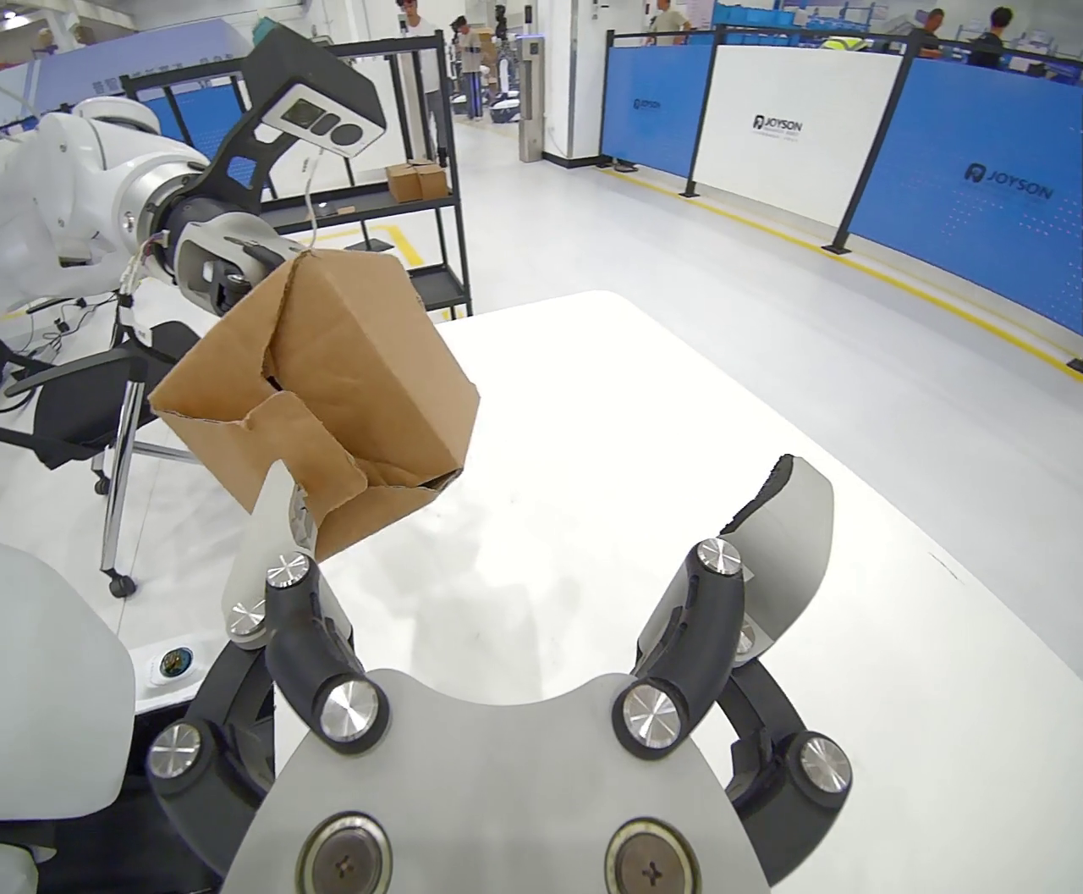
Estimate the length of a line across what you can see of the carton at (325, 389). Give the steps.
Real size ≈ 9.2 cm
Edges: (243, 299), (428, 502)
Apparent size = √((428 − 243)² + (502 − 299)²) = 275 px
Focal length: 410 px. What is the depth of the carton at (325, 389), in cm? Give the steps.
Depth = focal length × real size ÷ apparent size = 410 × 9.2 ÷ 275 = 13.7 cm
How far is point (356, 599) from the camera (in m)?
0.368
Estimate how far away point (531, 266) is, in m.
2.372
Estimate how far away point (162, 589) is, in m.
1.080
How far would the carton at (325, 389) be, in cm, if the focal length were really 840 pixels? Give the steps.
Depth = focal length × real size ÷ apparent size = 840 × 9.2 ÷ 275 = 28.1 cm
